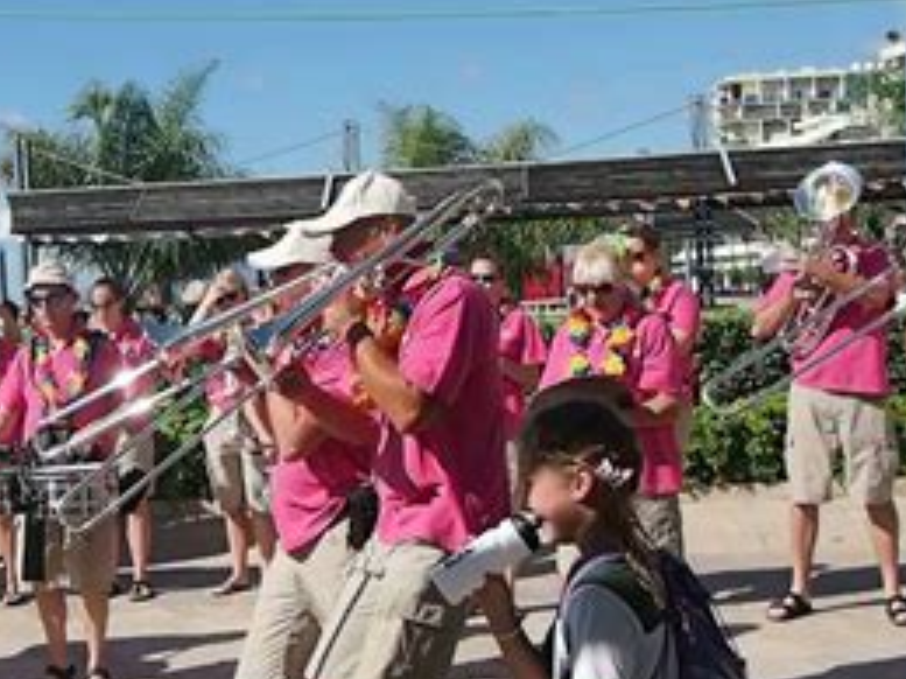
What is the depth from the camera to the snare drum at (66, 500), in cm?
598.6
